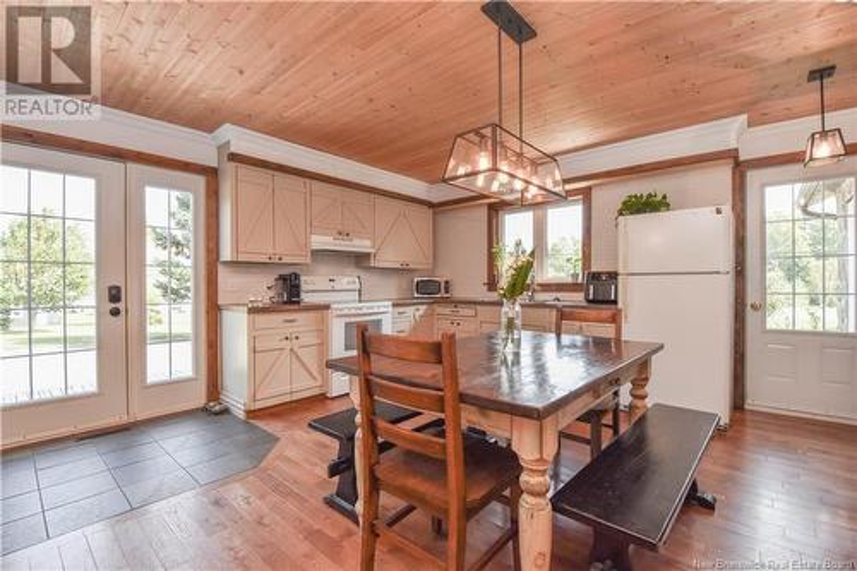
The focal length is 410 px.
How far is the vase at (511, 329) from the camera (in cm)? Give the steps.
Edge pixels: (511, 300), (509, 352)
True size ~ 27.8 cm
Apparent size = sqrt((511 - 509)**2 + (352 - 300)**2) = 52 px
Distance from the camera = focal length * true size / apparent size = 410 * 27.8 / 52 = 219.2 cm
